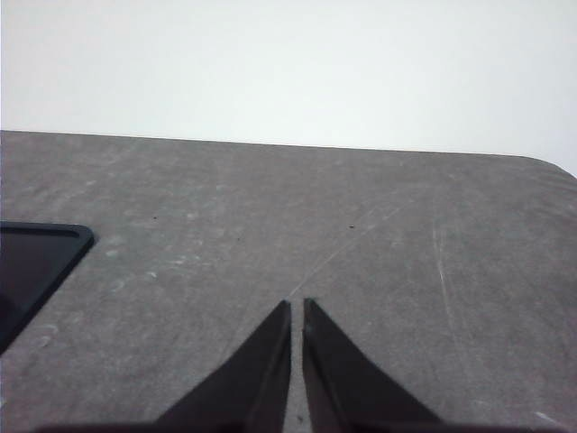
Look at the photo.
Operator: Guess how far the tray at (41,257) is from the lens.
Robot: approximately 37.9 centimeters
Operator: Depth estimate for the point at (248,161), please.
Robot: approximately 63.8 centimeters
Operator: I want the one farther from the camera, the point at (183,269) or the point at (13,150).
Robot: the point at (13,150)
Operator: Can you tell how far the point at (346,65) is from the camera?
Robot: approximately 65.1 centimeters
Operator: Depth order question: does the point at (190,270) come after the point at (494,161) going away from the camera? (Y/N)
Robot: N
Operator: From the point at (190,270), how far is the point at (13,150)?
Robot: approximately 44.2 centimeters
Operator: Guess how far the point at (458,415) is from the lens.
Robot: approximately 25.9 centimeters
